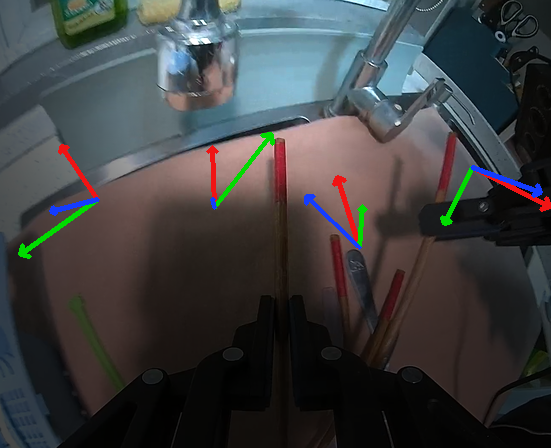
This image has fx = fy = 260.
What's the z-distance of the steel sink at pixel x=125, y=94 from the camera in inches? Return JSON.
{"result_in": 7.0}
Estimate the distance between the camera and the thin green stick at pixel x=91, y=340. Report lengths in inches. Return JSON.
{"result_in": 5.4}
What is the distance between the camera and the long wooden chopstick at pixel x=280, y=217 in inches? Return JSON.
{"result_in": 5.7}
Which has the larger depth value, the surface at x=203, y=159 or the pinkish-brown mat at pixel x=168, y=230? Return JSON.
{"result": "surface at x=203, y=159"}
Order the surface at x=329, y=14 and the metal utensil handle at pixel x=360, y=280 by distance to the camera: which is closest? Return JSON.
{"result": "metal utensil handle at pixel x=360, y=280"}
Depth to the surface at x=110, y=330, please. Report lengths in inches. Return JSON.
{"result_in": 5.6}
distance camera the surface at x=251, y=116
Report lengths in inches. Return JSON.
{"result_in": 11.0}
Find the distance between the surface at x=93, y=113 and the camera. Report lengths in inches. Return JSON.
{"result_in": 6.8}
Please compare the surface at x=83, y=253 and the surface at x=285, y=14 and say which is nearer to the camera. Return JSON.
{"result": "surface at x=83, y=253"}
